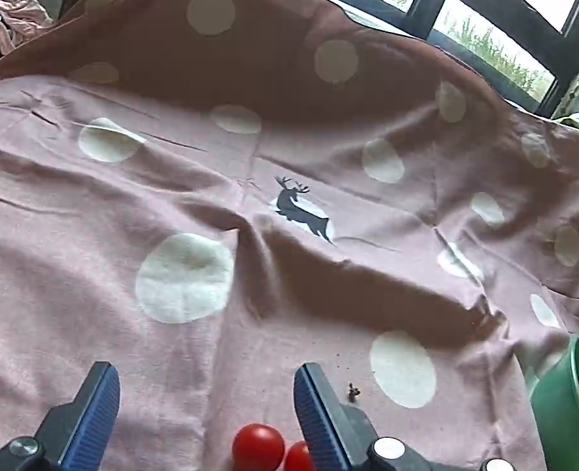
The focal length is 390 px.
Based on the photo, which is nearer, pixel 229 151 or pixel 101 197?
pixel 101 197

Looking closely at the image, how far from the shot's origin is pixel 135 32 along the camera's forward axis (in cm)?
46.4

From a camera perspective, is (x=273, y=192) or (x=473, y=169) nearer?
(x=273, y=192)

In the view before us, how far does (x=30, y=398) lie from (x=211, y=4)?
527 mm

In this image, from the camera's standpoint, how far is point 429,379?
0.291 meters

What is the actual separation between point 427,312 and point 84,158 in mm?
330

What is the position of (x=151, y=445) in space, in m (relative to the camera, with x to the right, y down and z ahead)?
(-0.059, 0.094, 0.149)

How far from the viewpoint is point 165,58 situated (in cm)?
47.9

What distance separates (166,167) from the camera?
32.9 cm

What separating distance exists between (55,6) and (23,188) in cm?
92.1

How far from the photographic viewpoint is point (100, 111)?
0.367 meters

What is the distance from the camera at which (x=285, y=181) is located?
0.412 m

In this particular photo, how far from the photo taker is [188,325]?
207 mm

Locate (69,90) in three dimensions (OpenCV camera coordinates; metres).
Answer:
(-0.245, -0.177, 0.381)

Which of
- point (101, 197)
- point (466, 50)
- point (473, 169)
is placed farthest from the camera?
point (466, 50)

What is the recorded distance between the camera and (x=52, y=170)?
27.1 centimetres

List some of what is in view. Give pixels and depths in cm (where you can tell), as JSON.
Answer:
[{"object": "pink polka-dot cloth", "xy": [57, 264], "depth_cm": 21.7}, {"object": "green bowl", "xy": [574, 429]}]

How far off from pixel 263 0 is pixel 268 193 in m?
0.315
